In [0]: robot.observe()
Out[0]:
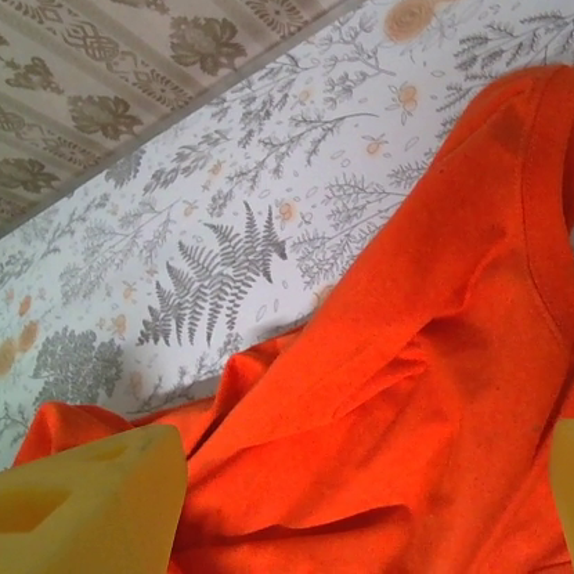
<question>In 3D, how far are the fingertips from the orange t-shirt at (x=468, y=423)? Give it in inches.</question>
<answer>I estimate 6.1 in.</answer>
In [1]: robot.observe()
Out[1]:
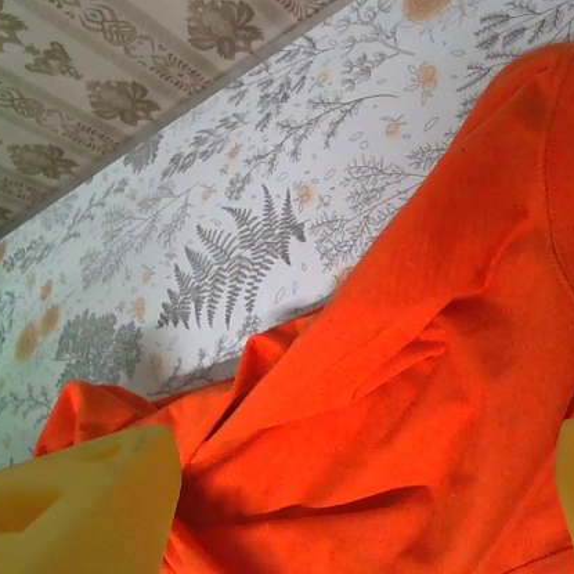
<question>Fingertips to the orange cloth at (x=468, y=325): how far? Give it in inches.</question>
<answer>7.0 in from the fingertips.</answer>
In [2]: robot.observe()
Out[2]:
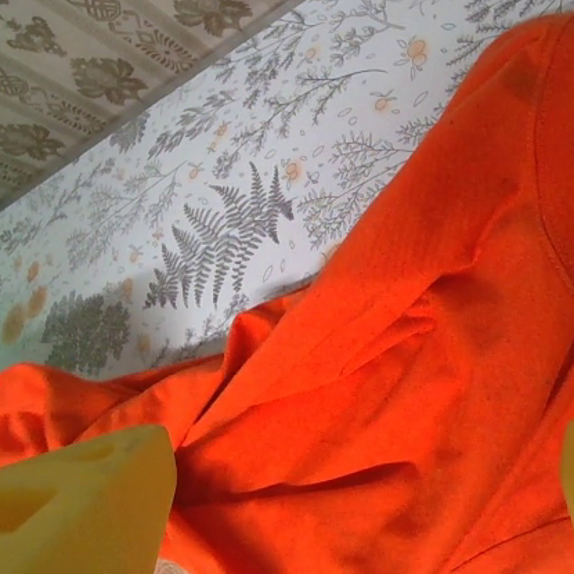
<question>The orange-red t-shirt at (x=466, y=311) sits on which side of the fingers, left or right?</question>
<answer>That's right.</answer>
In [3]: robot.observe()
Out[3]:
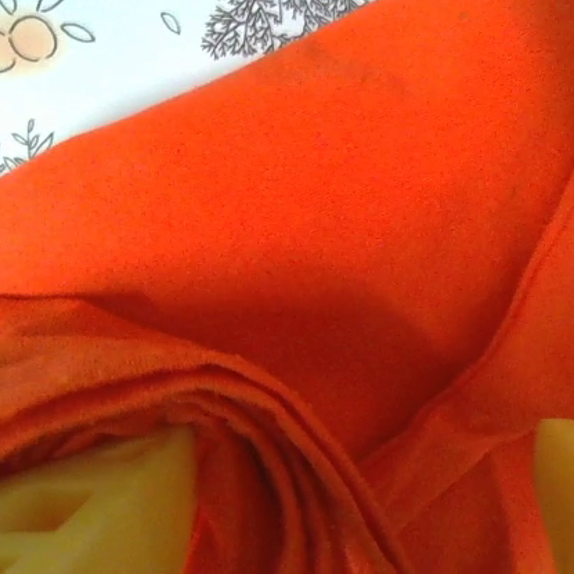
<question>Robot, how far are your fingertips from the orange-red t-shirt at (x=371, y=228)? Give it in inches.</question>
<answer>Around 1.8 in to the orange-red t-shirt at (x=371, y=228).</answer>
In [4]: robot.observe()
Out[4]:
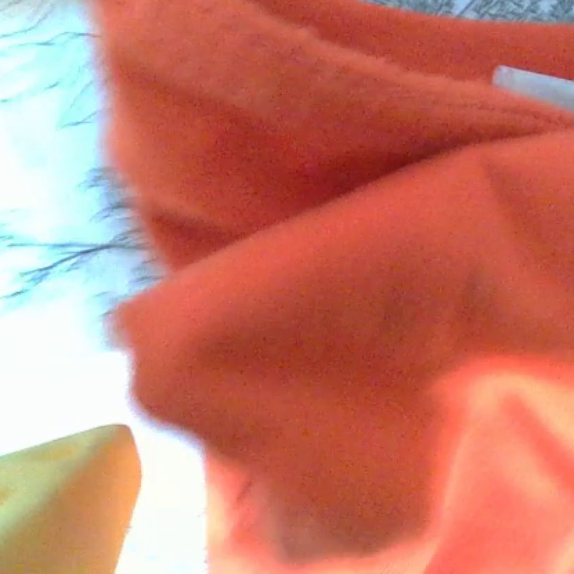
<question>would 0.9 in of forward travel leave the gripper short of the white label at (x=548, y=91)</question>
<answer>yep</answer>
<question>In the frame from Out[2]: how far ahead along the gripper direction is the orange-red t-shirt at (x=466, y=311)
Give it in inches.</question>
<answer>Close to 5.6 in.</answer>
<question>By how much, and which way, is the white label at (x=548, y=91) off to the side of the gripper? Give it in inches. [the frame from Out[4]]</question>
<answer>Probably 1.6 in right.</answer>
